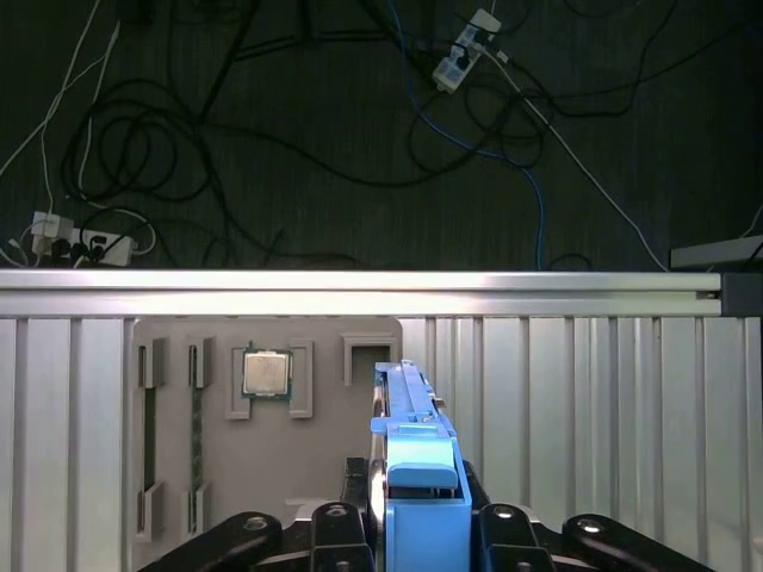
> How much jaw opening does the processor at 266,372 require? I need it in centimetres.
3.5 centimetres
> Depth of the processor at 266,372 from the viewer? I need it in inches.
14.0 inches
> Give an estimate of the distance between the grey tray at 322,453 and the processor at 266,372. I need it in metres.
0.078 metres
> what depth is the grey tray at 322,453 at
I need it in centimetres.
36.6 centimetres
